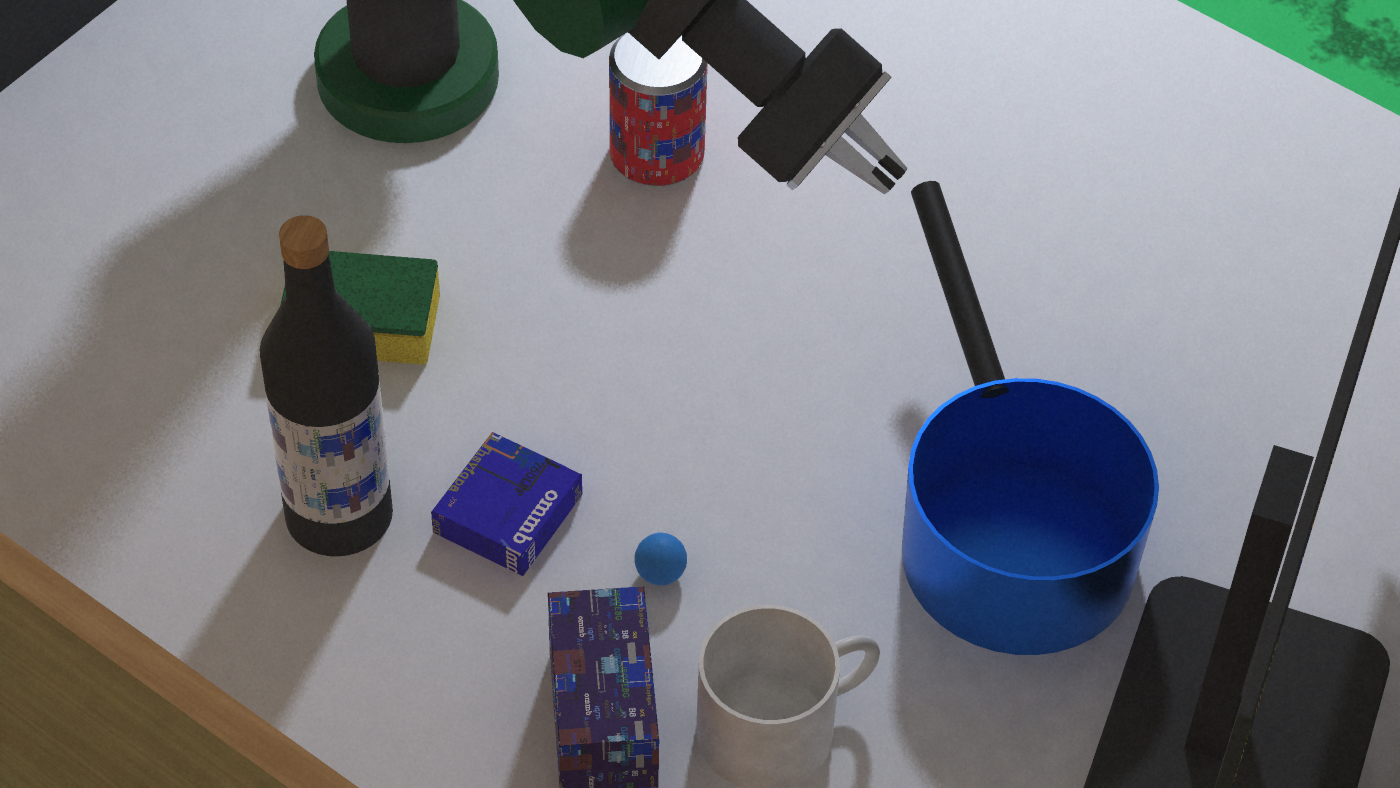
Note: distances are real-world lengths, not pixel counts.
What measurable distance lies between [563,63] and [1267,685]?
76.5 centimetres

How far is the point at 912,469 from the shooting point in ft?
6.61

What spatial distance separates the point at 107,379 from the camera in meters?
2.17

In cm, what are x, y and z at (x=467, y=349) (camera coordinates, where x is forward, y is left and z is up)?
(219.2, 17.2, 3.3)

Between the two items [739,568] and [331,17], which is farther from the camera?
[331,17]

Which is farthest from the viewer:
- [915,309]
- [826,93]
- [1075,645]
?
[915,309]

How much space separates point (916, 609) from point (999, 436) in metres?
0.14

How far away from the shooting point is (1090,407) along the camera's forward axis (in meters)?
2.06

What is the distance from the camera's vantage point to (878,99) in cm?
235.6

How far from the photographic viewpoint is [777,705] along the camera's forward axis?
2004 mm

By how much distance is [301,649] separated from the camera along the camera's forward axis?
2.03m

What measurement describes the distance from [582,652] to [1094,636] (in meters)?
0.36

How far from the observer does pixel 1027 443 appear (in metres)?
2.12

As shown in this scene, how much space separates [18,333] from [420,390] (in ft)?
0.99

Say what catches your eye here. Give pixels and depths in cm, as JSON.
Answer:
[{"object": "box", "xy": [507, 503], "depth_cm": 207.4}, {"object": "can", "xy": [656, 112], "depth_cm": 222.4}]

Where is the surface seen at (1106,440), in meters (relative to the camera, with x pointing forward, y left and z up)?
(2.074, -0.284, -0.032)

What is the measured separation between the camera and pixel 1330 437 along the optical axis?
160.5cm

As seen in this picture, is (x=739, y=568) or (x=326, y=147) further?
(x=326, y=147)
